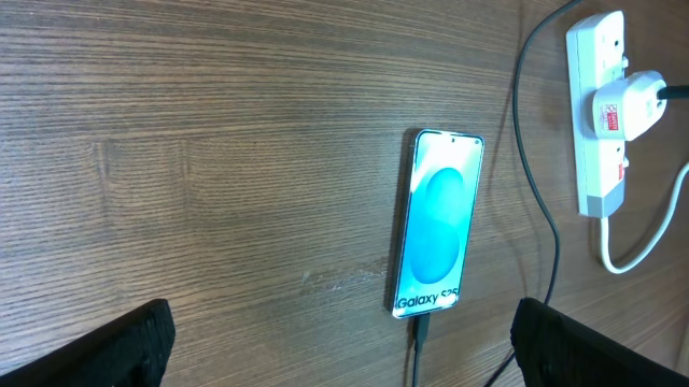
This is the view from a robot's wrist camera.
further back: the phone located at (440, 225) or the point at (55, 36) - the phone located at (440, 225)
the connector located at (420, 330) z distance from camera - 29.1 cm
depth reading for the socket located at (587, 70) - 31.7 cm
